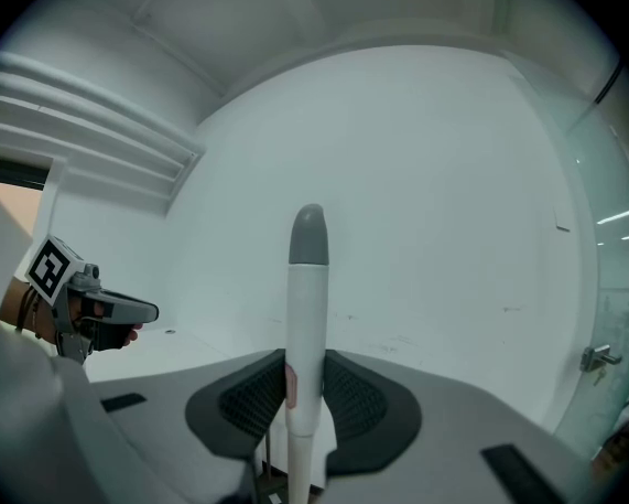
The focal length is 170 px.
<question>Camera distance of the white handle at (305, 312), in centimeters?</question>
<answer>8.3</answer>
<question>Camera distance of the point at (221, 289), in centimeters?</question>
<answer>72.9</answer>
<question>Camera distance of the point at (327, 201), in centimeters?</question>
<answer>58.2</answer>
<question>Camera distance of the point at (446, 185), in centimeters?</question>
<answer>44.0</answer>
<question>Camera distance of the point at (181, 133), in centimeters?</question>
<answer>85.0</answer>
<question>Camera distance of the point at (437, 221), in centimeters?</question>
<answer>43.9</answer>
